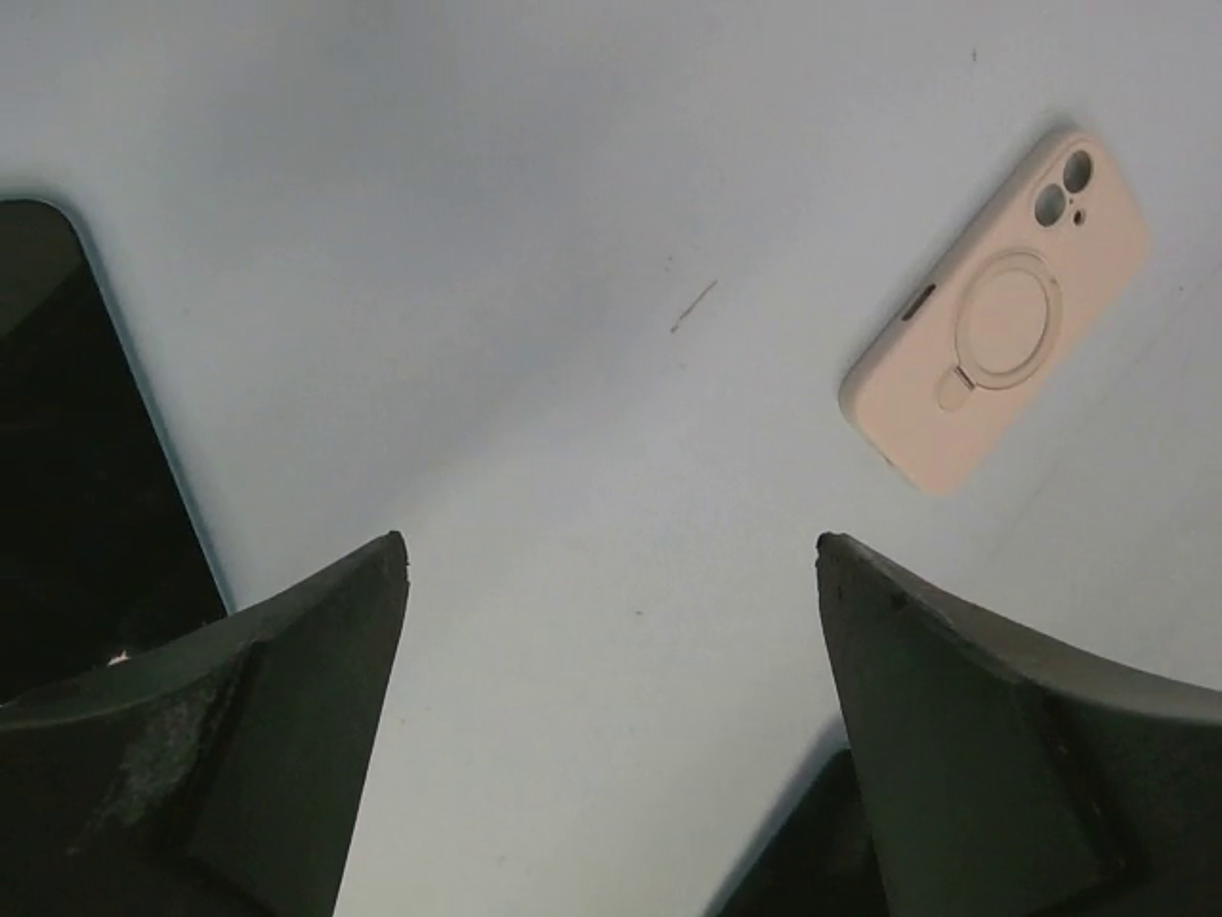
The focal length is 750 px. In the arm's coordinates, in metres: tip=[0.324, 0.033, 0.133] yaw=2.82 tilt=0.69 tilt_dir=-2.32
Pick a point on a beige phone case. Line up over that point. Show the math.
Beige phone case: at (1058, 243)
Where the gripper would land: (498, 428)
Offset right in the picture ≈ 0.235 m
Offset up in the picture ≈ 0.063 m
Picture right, in the arm's axes = (cos(yaw), sin(yaw)) = (cos(2.82), sin(2.82)) = (-0.949, 0.316)
Picture up, in the arm's axes = (-sin(yaw), cos(yaw)) = (-0.316, -0.949)
Move = offset right × picture right + offset up × picture up = 0.235 × (-0.949, 0.316) + 0.063 × (-0.316, -0.949) = (-0.243, 0.014) m
Target = tip + move = (0.324, 0.033) + (-0.243, 0.014) = (0.081, 0.047) m
Length of the move = √((-0.243)² + 0.014²) = 0.243 m
Lined up to begin with (within 0.02 m)? 0.243 ≥ 0.02, so no
